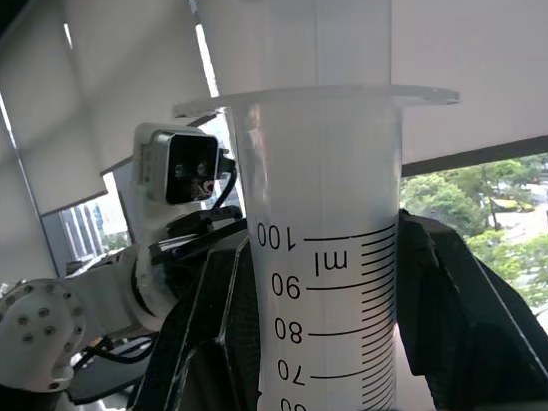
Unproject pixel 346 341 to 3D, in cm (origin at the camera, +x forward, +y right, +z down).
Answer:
(8.2, 1.6, 2.9)

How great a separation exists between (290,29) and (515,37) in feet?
2.129

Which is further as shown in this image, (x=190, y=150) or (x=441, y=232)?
(x=190, y=150)

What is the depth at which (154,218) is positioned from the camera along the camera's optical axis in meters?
0.224

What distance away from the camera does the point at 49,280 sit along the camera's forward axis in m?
0.255

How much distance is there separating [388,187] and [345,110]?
0.018 metres

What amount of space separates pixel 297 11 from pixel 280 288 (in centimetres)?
5.3

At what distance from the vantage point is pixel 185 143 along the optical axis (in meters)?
0.229

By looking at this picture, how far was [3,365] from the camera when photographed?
232 millimetres

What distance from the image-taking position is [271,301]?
83 millimetres

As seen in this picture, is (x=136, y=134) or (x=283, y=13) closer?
(x=283, y=13)

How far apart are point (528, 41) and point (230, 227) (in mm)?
582

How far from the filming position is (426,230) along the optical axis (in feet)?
0.258

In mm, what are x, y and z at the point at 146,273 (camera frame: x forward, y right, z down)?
(226, -73, 39)

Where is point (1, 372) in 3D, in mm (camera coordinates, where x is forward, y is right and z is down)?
(232, -161, 99)

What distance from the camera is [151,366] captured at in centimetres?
6.2

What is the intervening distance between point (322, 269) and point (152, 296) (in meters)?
0.176

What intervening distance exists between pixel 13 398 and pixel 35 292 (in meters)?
0.063

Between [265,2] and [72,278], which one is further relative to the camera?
[72,278]

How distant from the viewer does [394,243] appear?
8.3cm

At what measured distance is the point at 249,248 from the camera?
85 mm
